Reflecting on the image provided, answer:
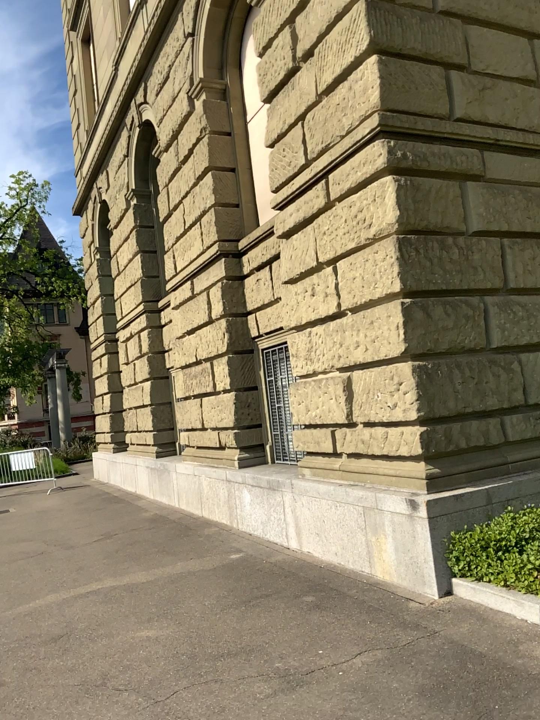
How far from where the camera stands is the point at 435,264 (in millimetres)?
4883

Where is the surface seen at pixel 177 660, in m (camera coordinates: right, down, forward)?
(-0.57, 1.92, 3.71)

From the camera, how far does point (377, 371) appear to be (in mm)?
4875

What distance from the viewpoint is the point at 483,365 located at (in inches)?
191

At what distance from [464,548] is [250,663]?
5.78 ft

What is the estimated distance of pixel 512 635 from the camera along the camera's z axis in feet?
11.8

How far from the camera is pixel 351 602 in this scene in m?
4.40

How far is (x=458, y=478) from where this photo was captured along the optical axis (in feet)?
15.3

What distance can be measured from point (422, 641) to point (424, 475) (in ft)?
4.43

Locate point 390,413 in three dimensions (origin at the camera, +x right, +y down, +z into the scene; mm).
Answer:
(971, 487, 4742)

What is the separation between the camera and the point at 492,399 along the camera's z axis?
482 cm

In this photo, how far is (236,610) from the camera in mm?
4434

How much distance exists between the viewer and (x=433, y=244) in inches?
193

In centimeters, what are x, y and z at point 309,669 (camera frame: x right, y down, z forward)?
(23, 183, 344)

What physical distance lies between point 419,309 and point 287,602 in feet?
8.18
